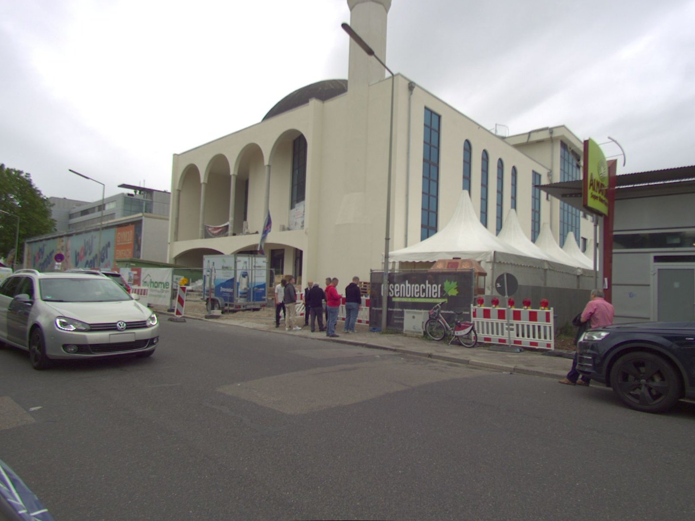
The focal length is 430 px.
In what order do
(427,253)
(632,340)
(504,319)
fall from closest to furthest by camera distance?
(632,340) → (504,319) → (427,253)

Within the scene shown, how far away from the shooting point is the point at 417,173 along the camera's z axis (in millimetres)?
22674

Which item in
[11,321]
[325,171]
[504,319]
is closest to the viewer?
[11,321]

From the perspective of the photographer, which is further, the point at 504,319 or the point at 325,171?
the point at 325,171

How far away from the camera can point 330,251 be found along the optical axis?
78.8ft

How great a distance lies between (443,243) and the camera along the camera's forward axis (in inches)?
681

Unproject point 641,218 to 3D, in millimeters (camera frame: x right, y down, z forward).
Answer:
(9252, -1301, 13654)

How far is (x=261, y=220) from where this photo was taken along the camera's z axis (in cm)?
3081

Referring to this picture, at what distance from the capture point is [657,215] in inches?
525

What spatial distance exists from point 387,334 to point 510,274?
5.84 metres

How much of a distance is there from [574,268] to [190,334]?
19.1 meters

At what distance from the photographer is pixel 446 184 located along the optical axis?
24736 mm

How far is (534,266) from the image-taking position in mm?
18010

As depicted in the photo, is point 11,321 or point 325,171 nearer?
point 11,321

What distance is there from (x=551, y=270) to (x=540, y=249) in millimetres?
2099

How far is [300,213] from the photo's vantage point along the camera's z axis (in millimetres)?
27462

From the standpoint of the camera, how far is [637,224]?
13700mm

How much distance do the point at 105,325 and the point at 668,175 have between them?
15.2 m

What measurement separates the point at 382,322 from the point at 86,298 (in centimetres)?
813

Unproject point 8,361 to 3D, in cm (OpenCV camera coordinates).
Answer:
(-544, 158, 696)

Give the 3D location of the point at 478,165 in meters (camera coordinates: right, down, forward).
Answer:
(8.41, -5.91, 27.77)

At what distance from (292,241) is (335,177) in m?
4.56

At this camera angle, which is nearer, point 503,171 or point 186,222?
point 503,171
